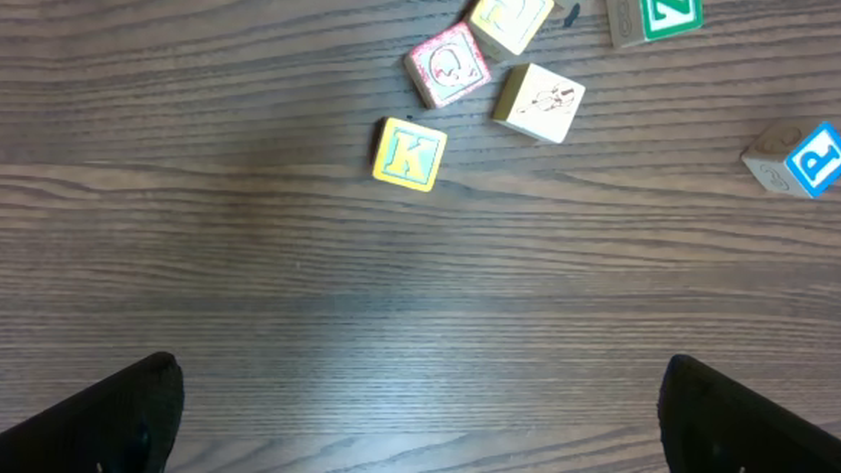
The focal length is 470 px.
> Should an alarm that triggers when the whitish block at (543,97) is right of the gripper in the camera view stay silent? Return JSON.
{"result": "no"}
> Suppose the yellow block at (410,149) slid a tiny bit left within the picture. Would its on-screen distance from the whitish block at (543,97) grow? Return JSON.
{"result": "yes"}
